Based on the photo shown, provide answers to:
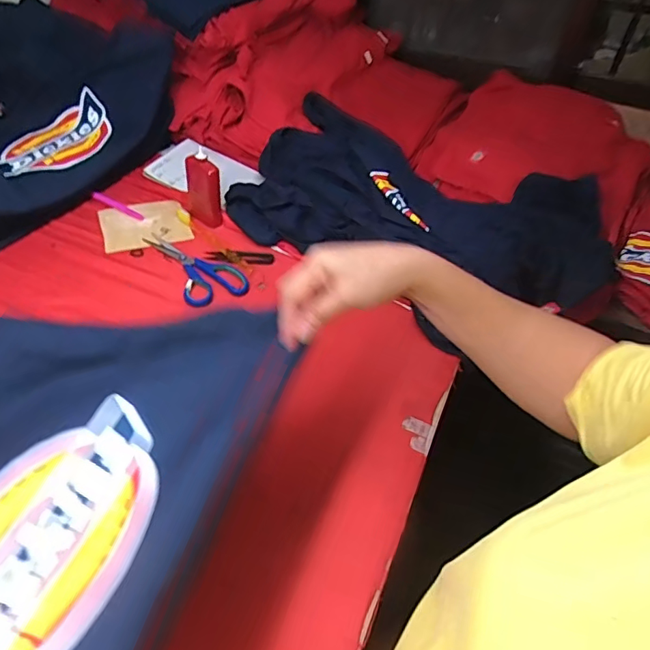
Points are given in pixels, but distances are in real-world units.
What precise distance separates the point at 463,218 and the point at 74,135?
64.1cm

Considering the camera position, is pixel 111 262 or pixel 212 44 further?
pixel 212 44

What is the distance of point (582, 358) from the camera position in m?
0.406

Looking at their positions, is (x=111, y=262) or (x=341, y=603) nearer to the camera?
(x=341, y=603)

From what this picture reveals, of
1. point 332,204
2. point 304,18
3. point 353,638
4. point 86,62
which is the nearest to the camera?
point 353,638

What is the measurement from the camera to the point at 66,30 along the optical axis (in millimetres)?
834

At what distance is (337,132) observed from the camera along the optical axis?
2.729 feet

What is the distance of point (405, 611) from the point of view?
75.4 cm

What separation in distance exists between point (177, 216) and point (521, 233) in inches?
20.38

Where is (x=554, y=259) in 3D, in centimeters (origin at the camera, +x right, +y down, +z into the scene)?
(34.3, -9.8, 74.0)

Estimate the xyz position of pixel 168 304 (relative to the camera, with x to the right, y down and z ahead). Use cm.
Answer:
(-20.6, -2.6, 64.9)

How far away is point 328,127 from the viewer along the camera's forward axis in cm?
85.9

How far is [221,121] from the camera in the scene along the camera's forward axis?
84.7 centimetres

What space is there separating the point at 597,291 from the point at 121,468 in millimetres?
730

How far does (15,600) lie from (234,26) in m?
0.892

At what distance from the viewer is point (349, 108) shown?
1.024m

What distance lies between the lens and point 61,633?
28.6 cm

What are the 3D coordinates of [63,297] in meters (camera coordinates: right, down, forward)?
(-0.338, -0.036, 0.640)

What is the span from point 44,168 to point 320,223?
42.2 centimetres

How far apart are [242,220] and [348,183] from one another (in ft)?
0.564

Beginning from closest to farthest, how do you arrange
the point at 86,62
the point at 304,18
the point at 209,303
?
1. the point at 209,303
2. the point at 86,62
3. the point at 304,18

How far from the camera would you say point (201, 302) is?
649 millimetres

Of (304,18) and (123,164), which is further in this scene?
(304,18)
